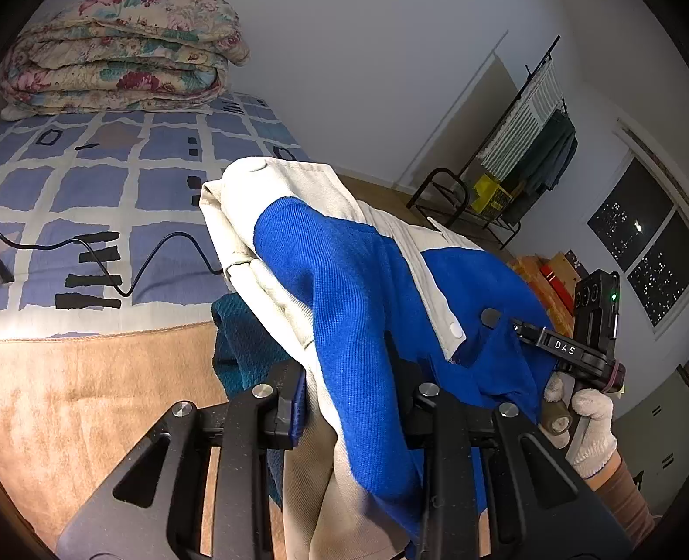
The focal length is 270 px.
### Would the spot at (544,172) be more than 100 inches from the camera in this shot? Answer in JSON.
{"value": false}

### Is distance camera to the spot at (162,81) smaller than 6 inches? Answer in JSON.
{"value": false}

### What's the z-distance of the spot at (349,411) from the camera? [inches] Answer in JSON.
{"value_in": 2.8}

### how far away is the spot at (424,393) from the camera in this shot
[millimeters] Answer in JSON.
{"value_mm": 77}

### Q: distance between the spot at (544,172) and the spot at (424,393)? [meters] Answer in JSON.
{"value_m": 2.206}

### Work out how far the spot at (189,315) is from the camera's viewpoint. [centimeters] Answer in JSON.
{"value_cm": 22.5}

